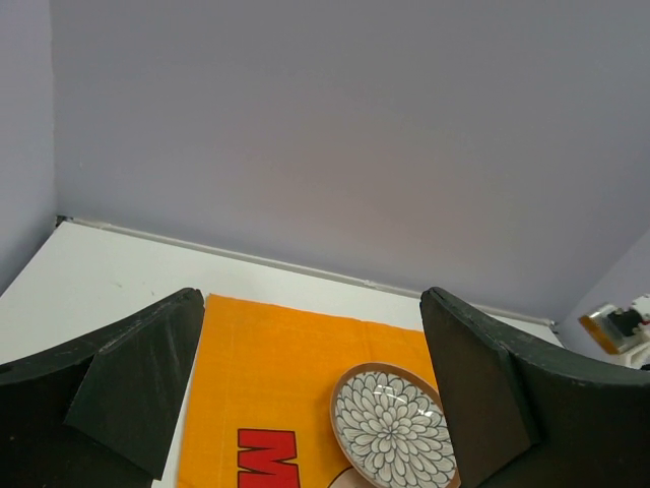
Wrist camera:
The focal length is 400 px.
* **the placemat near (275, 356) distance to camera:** 608 millimeters
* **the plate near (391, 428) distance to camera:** 570 millimeters
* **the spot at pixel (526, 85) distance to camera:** 662 millimeters
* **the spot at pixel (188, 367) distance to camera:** 136 millimeters
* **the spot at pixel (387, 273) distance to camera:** 879 millimeters
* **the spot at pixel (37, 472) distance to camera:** 69 millimeters
